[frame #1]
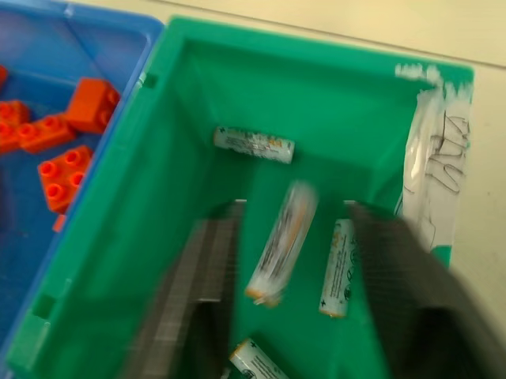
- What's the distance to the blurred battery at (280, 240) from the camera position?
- 16 cm.
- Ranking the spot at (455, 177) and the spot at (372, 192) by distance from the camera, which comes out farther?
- the spot at (372, 192)
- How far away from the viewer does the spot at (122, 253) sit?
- It's roughly 14 cm from the lens.
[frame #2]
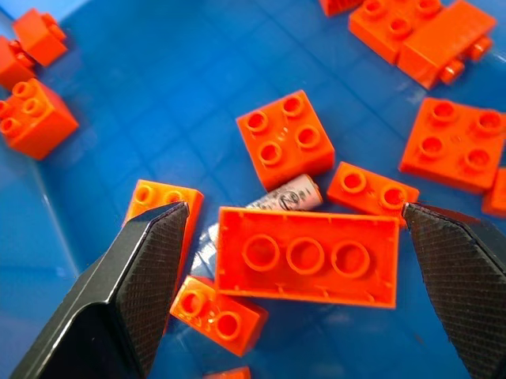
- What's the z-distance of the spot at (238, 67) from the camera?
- 17 cm from the camera.
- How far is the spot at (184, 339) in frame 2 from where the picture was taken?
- The camera is 13 cm from the spot at (184, 339) in frame 2.
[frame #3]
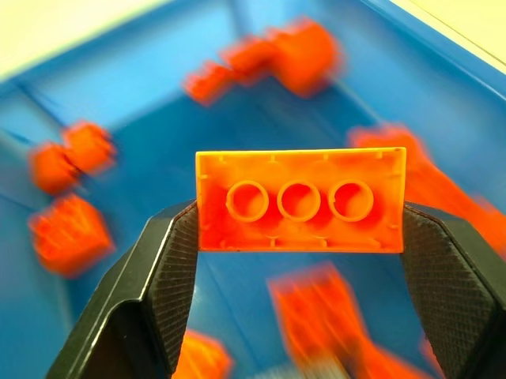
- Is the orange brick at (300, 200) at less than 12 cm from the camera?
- yes
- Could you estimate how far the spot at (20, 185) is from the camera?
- I'd say 19 cm.
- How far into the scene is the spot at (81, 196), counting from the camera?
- About 20 cm.
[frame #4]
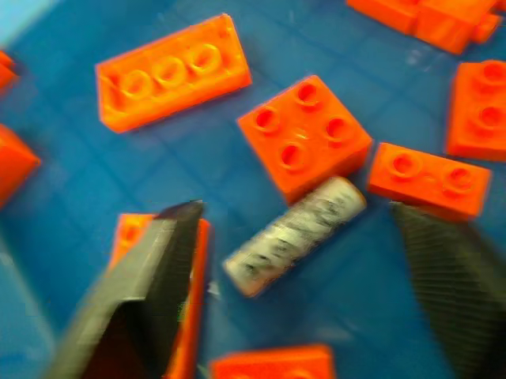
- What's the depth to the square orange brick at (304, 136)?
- The camera is 10 cm from the square orange brick at (304, 136).
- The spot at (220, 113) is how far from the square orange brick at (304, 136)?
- About 4 cm, straight-line.
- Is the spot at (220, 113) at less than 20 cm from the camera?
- yes
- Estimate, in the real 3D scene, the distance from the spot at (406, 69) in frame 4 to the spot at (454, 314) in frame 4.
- About 10 cm.
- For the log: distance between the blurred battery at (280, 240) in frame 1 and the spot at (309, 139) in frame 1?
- 6 cm
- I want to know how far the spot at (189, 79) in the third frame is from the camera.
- Somewhere near 22 cm.
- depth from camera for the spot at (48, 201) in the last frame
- Looks like 14 cm.
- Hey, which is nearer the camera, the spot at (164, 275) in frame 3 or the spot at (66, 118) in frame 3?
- The spot at (164, 275) in frame 3 is nearer the lens.
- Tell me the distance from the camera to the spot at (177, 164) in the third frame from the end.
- It's roughly 16 cm from the lens.
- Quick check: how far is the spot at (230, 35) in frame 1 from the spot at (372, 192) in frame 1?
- I'd say 12 cm.
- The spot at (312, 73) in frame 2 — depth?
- The camera is 16 cm from the spot at (312, 73) in frame 2.
